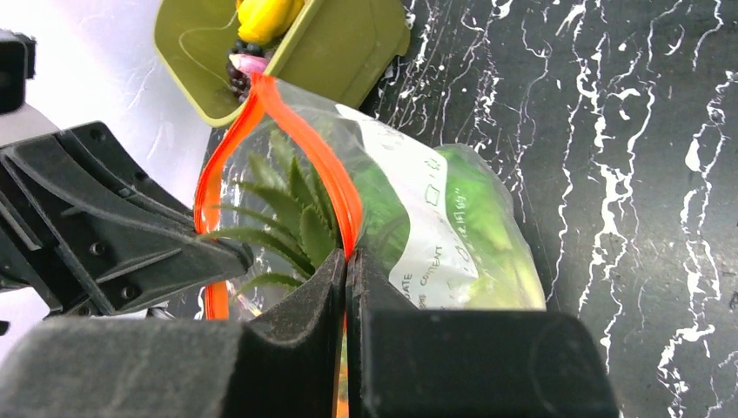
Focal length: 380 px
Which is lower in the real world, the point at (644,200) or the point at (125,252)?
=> point at (644,200)
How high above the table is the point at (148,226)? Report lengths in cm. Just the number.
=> 29.4
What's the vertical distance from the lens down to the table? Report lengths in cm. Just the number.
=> 38.2
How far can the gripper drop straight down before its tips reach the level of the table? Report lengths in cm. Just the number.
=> 26.5
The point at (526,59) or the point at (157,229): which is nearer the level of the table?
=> point at (526,59)
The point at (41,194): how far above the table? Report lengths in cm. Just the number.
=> 33.2
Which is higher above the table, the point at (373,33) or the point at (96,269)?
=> point at (96,269)
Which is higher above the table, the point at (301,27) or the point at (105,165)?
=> point at (105,165)
